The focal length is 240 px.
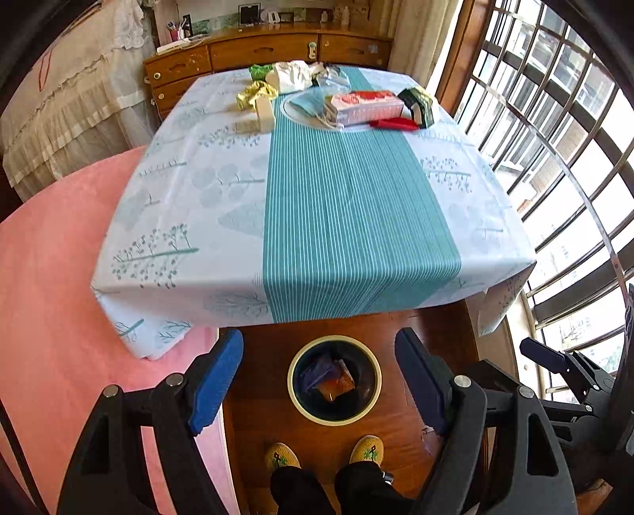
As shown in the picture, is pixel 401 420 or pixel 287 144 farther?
pixel 401 420

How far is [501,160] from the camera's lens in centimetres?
64.2

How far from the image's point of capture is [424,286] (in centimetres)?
28.9

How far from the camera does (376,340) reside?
2.815 ft

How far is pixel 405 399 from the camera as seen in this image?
763 millimetres

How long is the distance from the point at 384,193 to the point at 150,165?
37.2 centimetres

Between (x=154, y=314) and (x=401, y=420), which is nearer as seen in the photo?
(x=154, y=314)

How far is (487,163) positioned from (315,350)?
63.0cm

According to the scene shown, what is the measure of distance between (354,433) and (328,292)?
717mm

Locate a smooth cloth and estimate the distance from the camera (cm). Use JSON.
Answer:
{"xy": [349, 206], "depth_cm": 28.5}

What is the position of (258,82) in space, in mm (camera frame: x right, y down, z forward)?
(-110, -355, 357)

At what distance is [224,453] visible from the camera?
41.9cm

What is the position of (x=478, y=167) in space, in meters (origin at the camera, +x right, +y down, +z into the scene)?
(0.306, -0.188, 0.355)

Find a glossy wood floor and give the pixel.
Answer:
(416, 329)

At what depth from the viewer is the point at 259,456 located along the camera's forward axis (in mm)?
648

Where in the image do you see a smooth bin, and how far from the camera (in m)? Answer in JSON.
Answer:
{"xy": [294, 380], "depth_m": 0.601}

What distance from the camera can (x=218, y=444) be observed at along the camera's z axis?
412 mm

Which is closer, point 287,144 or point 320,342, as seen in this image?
point 287,144

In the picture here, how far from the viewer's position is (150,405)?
6.0 cm

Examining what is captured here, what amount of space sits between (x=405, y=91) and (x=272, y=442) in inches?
40.59
